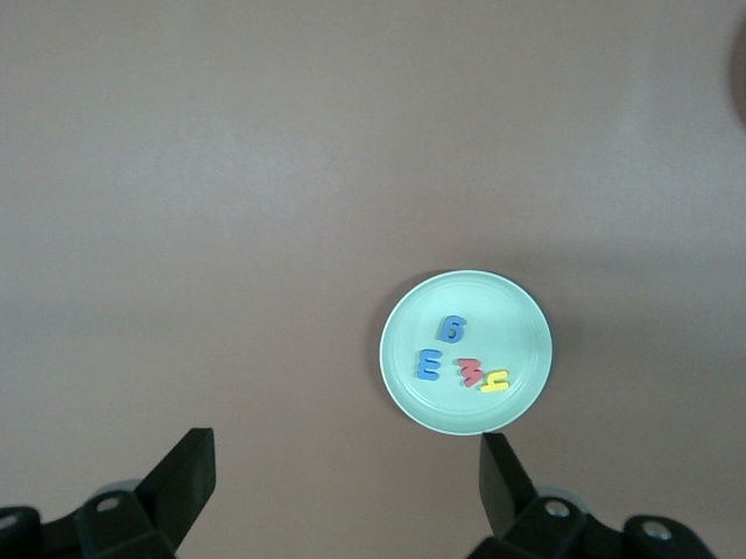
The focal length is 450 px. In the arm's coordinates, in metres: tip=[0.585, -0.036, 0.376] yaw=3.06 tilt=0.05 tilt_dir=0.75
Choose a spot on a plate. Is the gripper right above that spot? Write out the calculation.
Plate: pixel (467, 338)
Spot straight below the gripper: (378, 297)
Error right in the image: about 0.108 m
Error up in the image: about -0.051 m
Image right, in the arm's axes = (cos(yaw), sin(yaw)) = (cos(3.06), sin(3.06)) = (-0.997, 0.082)
Image up, in the arm's axes = (-sin(yaw), cos(yaw)) = (-0.082, -0.997)
Move = error right * image right + error up * image up = 0.108 * (-0.997, 0.082) + (-0.051) * (-0.082, -0.997) = (-0.103, 0.060) m
Goal = tip + move = (0.585, -0.036) + (-0.103, 0.060) = (0.482, 0.024) m
Distance to move = sqrt((-0.103)^2 + 0.060^2) = 0.119 m
Lined up (within 0.02 m)? 0.119 >= 0.02, so no
